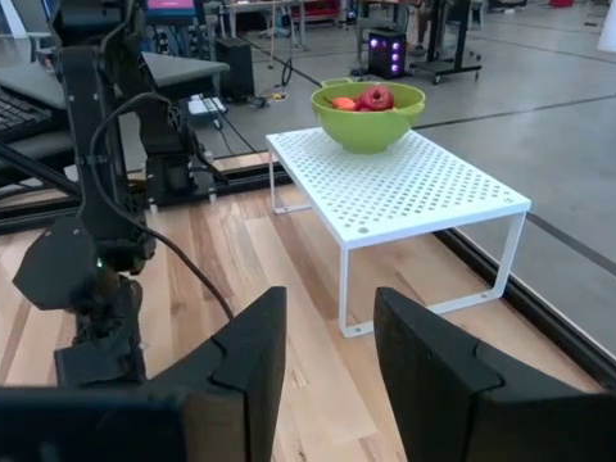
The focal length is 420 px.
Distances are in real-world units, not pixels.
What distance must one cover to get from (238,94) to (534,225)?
114.96 inches

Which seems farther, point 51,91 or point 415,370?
point 51,91

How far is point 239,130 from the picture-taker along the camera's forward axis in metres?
3.418

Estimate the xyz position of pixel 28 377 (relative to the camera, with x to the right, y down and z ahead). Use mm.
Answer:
(-302, 159, 435)

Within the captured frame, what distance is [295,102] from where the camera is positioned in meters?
4.073

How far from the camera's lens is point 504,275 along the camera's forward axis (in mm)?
516

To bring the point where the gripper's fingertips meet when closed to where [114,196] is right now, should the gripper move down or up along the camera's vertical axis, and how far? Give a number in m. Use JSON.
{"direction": "up", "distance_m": 0.052}

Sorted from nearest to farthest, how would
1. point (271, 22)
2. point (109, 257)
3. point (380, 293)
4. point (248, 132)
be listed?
point (380, 293)
point (109, 257)
point (248, 132)
point (271, 22)

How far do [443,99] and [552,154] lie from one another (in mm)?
1545

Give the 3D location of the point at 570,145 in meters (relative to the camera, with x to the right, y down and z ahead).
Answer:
(2.068, -0.674, 3.326)

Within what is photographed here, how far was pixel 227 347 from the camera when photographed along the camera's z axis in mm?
70

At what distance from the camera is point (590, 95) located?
14.385 ft

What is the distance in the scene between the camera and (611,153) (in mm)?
3189

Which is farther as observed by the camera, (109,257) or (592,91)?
(592,91)

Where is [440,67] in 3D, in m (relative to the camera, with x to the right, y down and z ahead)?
(1.533, -1.895, 4.849)

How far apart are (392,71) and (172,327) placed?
4.709 m

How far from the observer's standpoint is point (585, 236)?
2276 millimetres

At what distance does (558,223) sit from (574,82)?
131.58 inches

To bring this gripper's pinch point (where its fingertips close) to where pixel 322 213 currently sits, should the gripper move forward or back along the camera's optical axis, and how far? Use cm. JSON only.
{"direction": "forward", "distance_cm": 33.9}

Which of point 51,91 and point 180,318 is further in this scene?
point 51,91

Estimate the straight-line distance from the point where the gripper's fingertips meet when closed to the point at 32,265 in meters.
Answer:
0.305

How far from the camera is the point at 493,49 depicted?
5.756 meters

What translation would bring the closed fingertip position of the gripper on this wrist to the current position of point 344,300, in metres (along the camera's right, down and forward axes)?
(0.032, 0.056, 0.339)

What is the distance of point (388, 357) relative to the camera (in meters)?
0.093

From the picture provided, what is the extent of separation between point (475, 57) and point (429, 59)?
841 millimetres

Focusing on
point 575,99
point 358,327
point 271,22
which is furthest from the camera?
point 271,22

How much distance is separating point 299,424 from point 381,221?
0.696 ft
